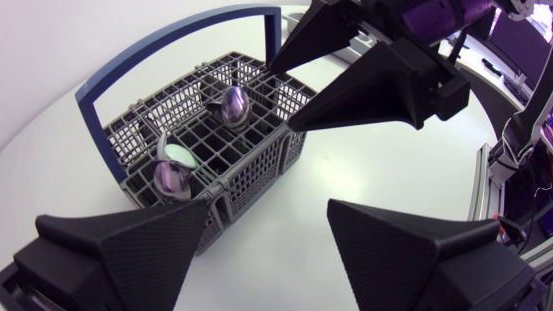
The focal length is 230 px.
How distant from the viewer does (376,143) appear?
0.378m

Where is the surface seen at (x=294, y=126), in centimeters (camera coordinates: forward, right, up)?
(13.8, 1.1, 1.8)

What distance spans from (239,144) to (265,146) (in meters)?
0.024

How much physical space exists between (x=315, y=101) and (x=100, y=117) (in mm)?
451

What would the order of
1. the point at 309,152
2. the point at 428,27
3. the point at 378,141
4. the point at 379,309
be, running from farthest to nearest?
the point at 378,141
the point at 309,152
the point at 428,27
the point at 379,309

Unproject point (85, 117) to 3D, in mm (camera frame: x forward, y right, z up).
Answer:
(108, -125, 24)

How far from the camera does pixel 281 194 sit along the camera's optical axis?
0.307 m

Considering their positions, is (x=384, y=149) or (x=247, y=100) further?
(x=384, y=149)

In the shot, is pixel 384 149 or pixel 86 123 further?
pixel 384 149

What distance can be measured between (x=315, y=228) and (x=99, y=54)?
67.5cm

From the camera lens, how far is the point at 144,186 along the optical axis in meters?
0.164

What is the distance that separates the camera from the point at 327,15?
0.527 ft

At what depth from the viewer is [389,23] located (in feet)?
0.380

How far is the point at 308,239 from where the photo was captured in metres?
0.272

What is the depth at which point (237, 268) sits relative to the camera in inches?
9.54

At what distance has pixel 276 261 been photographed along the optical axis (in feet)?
0.826

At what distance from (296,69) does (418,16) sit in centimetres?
40.5

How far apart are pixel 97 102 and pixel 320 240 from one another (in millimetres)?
525

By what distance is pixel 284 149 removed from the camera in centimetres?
25.5

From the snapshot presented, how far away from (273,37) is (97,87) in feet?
0.600

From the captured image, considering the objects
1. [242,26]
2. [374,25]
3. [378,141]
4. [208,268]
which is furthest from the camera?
[242,26]

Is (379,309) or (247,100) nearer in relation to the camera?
(379,309)

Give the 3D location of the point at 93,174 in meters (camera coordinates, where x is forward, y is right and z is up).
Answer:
(0.286, -0.303, -0.035)
